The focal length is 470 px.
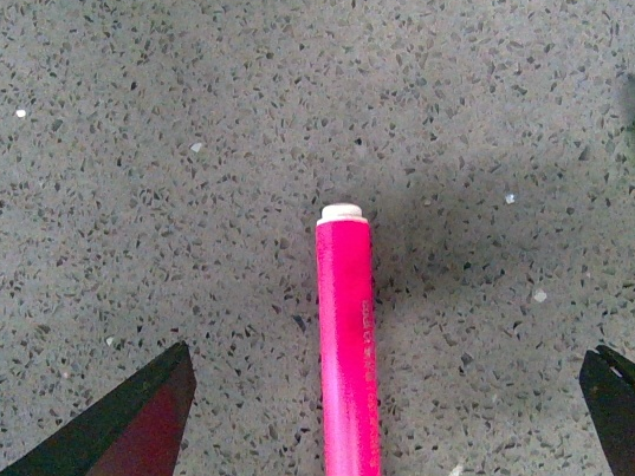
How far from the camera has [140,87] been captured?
161 millimetres

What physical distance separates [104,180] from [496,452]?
0.147 m

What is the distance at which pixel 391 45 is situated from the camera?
0.147m

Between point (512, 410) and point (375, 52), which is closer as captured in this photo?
point (512, 410)

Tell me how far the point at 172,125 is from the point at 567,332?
0.447 ft

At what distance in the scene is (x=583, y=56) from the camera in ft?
0.447

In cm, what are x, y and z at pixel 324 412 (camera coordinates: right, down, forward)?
(0.2, 4.9, 13.0)

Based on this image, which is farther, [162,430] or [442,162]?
[442,162]

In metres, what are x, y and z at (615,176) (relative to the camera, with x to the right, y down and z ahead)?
(0.085, -0.018, 0.130)

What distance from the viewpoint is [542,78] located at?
138 mm

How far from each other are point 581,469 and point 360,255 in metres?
0.083

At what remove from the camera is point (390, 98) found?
0.476ft

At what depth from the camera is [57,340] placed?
154mm

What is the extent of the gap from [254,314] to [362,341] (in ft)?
0.117

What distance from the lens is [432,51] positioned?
0.475 feet

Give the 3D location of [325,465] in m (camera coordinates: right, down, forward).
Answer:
(0.002, 0.066, 0.133)

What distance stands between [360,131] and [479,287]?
59 mm

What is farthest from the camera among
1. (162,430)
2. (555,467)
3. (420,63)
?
(420,63)

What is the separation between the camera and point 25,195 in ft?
0.538

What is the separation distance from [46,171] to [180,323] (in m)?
0.071

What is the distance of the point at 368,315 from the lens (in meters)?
0.128

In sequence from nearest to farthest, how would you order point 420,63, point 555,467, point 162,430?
point 162,430 → point 555,467 → point 420,63
